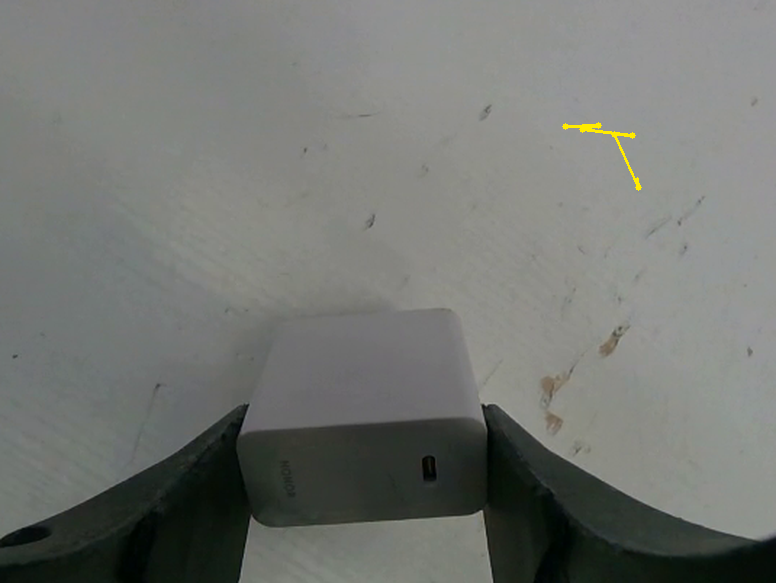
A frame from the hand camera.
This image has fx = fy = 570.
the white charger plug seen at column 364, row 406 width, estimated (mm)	51
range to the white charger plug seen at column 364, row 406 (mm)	122
